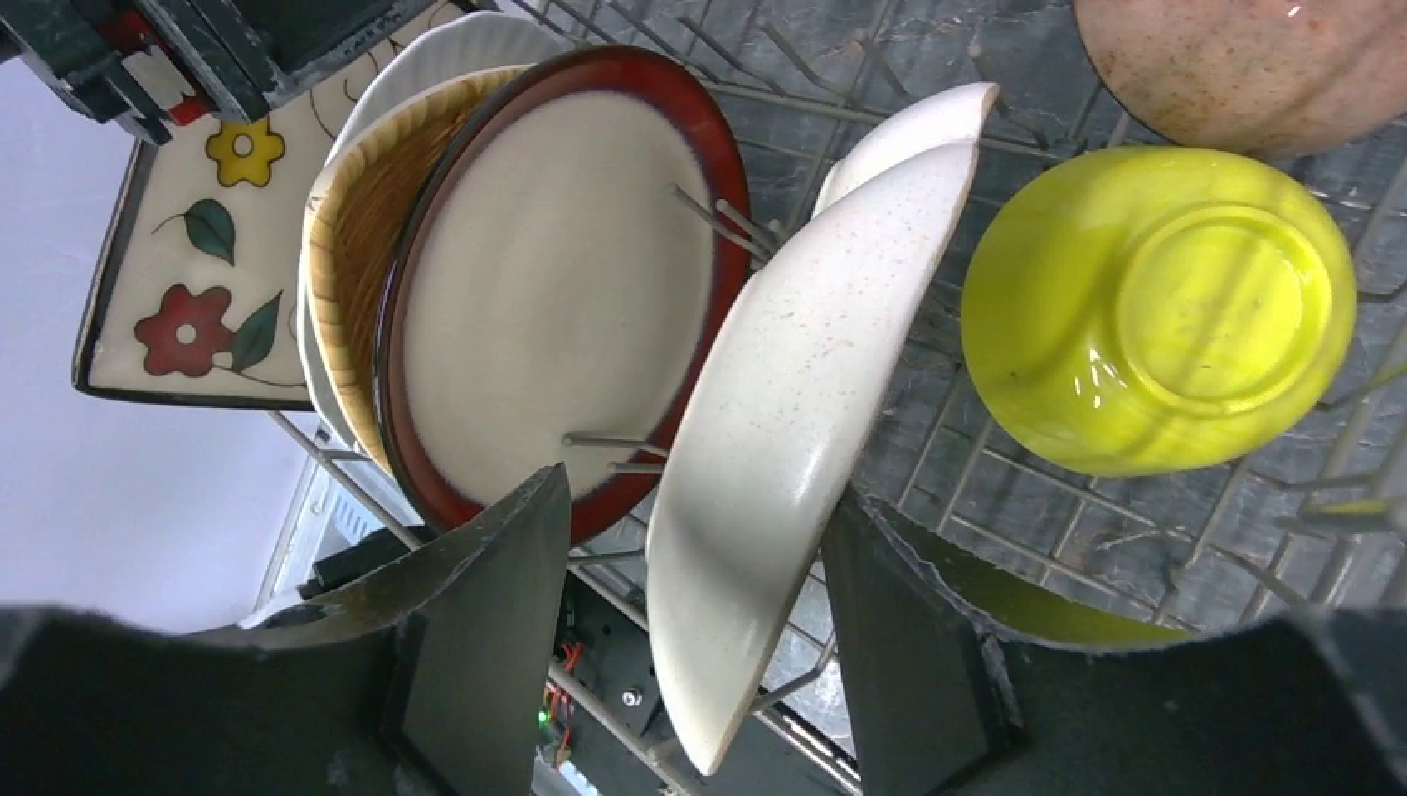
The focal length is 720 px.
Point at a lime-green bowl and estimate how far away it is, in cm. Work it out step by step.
Location: (1160, 294)
Endpoints: (1158, 148), (1158, 471)
Apparent size = 471 - 148 = 323 px
Real size ≈ 9.6 cm
Depth = focal length × real size / apparent size = 720 × 9.6 / 323 = 21.4 cm
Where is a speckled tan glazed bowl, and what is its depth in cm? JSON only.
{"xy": [1268, 78], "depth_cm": 19.8}
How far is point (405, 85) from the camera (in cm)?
24.7
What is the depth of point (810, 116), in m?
0.396
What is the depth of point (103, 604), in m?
0.563
